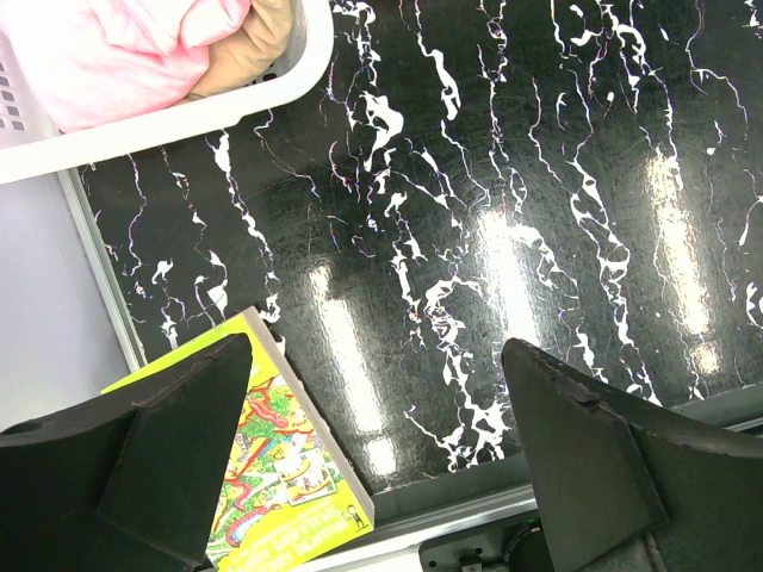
the book seen at (x=286, y=477) left-right offset relative to the gripper: 7.3 cm to the left
forward TCP travel left to the book seen at (x=286, y=477): 3.9 cm
